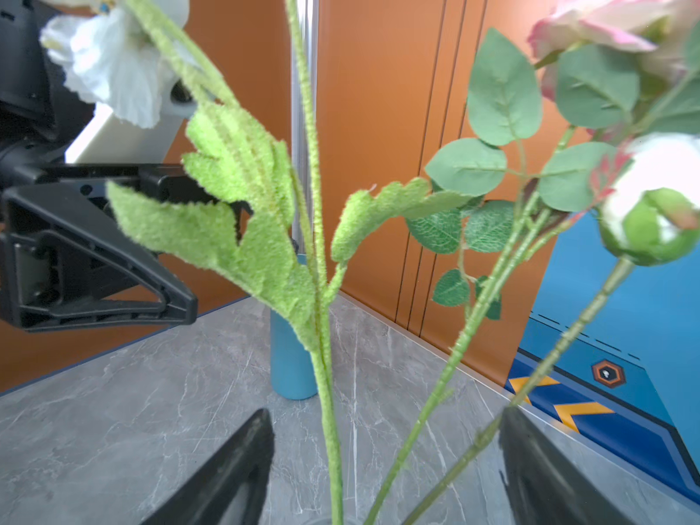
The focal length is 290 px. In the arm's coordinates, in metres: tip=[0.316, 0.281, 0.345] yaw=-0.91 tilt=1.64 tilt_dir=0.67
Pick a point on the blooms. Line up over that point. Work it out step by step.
Blooms: at (677, 177)
Going straight down, the gripper lands: below the image
Gap right in the image ≈ 0.123 m
Gap up in the image ≈ 0.063 m
Image right, in the arm's axes = (cos(yaw), sin(yaw)) = (cos(-0.91), sin(-0.91)) = (0.614, -0.790)
Image up, in the arm's axes = (-sin(yaw), cos(yaw)) = (0.790, 0.614)
Move = gap right × image right + gap up × image up = 0.123 × (0.614, -0.790) + 0.063 × (0.790, 0.614) = (0.125, -0.058) m
New position = tip + move = (0.316, 0.281) + (0.125, -0.058) = (0.441, 0.223) m
Distance to move = √(0.125² + (-0.058)²) = 0.138 m
Lined up already (within 0.02 m)? 0.138 ≥ 0.02, so no
